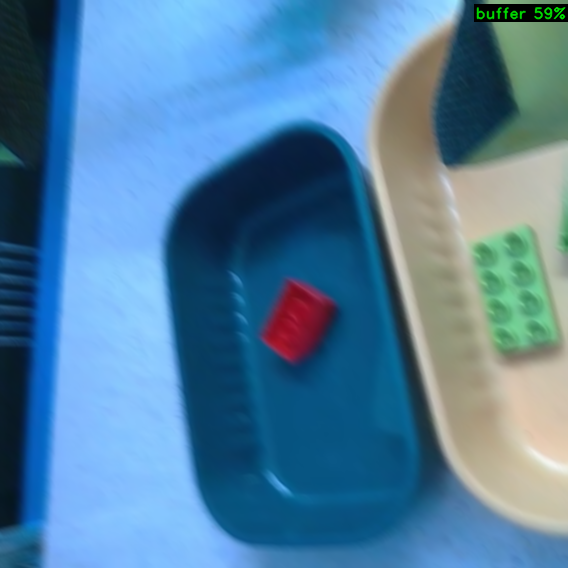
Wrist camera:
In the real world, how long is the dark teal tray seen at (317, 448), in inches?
Roughly 9.6in at its longest.

